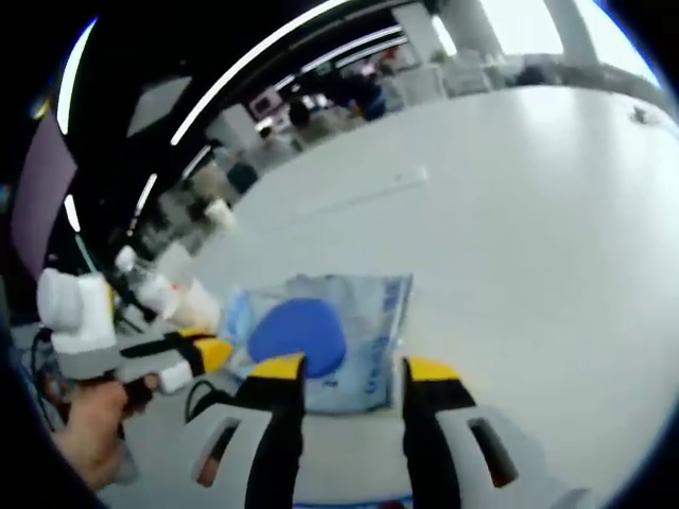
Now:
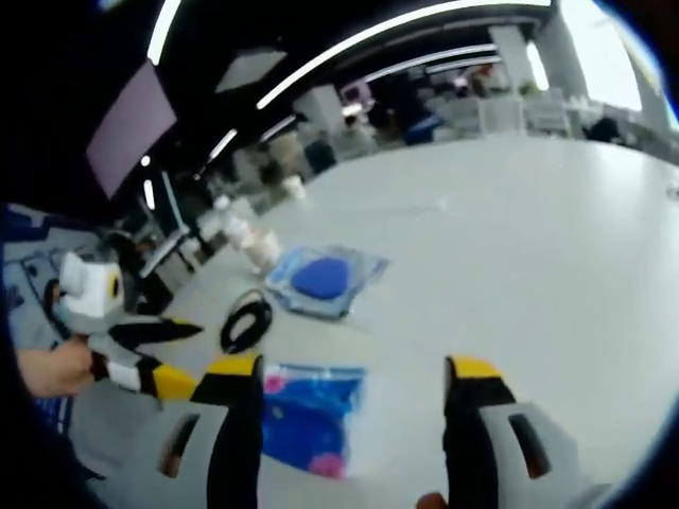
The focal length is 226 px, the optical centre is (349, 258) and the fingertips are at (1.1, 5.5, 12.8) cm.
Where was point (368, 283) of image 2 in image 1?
[395, 330]
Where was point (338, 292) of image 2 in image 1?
[339, 358]
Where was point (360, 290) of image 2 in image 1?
[390, 347]
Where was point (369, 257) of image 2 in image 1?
[362, 280]
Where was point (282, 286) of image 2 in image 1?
[238, 362]
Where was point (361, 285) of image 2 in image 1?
[386, 338]
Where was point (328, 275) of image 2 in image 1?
[305, 328]
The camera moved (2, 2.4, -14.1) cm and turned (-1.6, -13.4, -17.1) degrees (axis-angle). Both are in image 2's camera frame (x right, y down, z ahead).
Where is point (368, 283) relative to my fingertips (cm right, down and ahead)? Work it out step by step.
Match in image 1: (395, 330)
Lens distortion: small
With the camera's turn undone = (395, 330) rotated by (1.6, 13.4, 17.1) degrees = (428, 347)
Shift in y = 347 - 283 = 64 px
Pixels from centre = 347 - 258 = 89 px
Depth = (focal length × move down - pixels from centre × move ahead) / shift = (226 × 2.4 - 89 × (-14.1)) / 64 = (542.4 - (-1254.9)) / 64 = 1797.3 / 64 = 28.1 cm
Right of the camera = (x - centre x) × depth / focal length = (368 - 349) × 28.1 / 226 = 2.4 cm
Down from the camera = (y - centre y) × depth / focal length = (283 - 258) × 28.1 / 226 = 3.1 cm
From the fingertips = (right, down, depth) - fingertips = (2.4, 3.1, 28.1) - (1.1, 5.5, 12.8) = (1.3, -2.4, 15.3) cm
Between the fingers? no
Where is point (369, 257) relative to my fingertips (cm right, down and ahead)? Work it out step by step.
Match in image 1: (362, 280)
Lens distortion: small
With the camera's turn undone = (362, 280) rotated by (1.6, 13.4, 17.1) degrees = (409, 285)
Shift in x = 409 - 369 = 40 px
Pixels from centre = 409 - 349 = 60 px
Depth = (focal length × move right - pixels from centre × move ahead) / shift = (226 × 2 - 60 × (-14.1)) / 40 = (452 - (-846)) / 40 = 1298 / 40 = 32.5 cm
Right of the camera = (x - centre x) × depth / focal length = (369 - 349) × 32.5 / 226 = 2.9 cm
Down from the camera = (y - centre y) × depth / focal length = (257 - 258) × 32.5 / 226 = -0.1 cm
From the fingertips = (right, down, depth) - fingertips = (2.9, -0.1, 32.5) - (1.1, 5.5, 12.8) = (1.8, -5.6, 19.7) cm
Between the fingers? no
